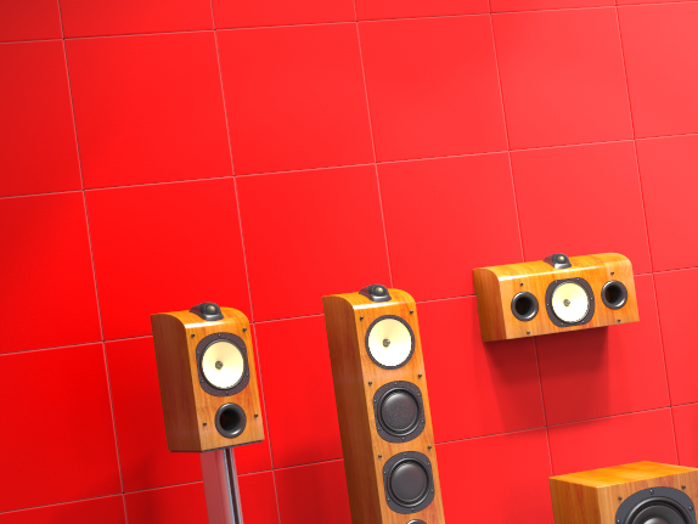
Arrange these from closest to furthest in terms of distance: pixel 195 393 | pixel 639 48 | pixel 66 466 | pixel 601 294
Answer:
pixel 195 393 < pixel 66 466 < pixel 601 294 < pixel 639 48

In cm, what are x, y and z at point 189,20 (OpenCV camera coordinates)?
(-54, -81, 369)

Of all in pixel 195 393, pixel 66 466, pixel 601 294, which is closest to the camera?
pixel 195 393

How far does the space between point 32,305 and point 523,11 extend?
2027 millimetres

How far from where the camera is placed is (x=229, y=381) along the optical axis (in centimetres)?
305

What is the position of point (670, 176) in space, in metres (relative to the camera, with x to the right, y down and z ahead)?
(1.20, -0.31, 4.06)

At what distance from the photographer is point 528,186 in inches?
154

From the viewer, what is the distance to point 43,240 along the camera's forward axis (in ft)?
11.5

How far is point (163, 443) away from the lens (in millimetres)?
3515

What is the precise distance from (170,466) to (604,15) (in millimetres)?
2271

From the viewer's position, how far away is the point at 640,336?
3.97 metres

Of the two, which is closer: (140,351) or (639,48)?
(140,351)

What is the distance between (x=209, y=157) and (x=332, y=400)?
92cm

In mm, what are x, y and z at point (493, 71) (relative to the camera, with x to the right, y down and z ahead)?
(517, -682, 3935)

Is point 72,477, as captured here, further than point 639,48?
No

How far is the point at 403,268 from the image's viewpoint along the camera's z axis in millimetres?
3776

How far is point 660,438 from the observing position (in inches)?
155

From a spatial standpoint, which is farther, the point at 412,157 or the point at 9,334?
the point at 412,157

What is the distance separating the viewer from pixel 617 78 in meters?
4.05

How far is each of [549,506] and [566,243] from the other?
949mm

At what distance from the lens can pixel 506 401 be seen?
3814 mm

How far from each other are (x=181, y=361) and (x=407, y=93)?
138 centimetres

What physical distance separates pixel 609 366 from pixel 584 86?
1029 millimetres
